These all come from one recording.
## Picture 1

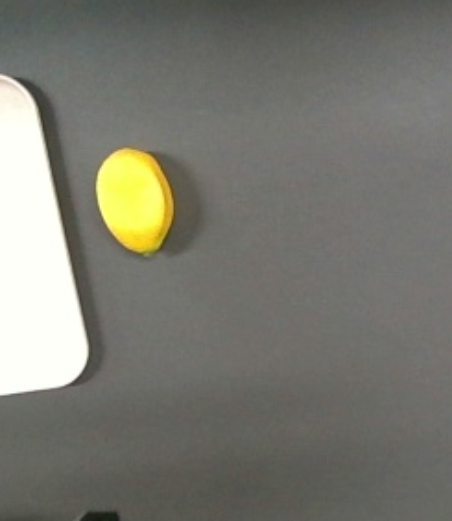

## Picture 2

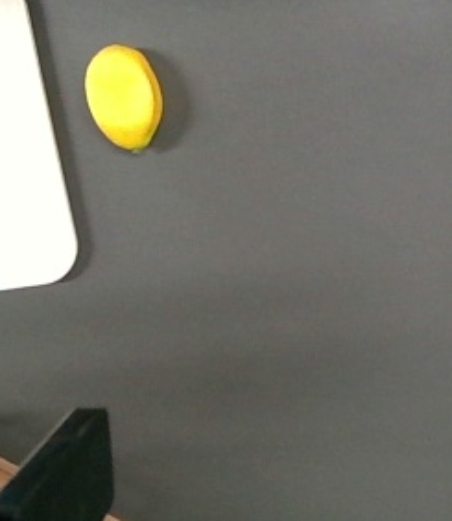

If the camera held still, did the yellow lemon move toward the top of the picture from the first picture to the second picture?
yes

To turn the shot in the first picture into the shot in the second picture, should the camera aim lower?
yes

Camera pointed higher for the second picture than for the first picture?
no

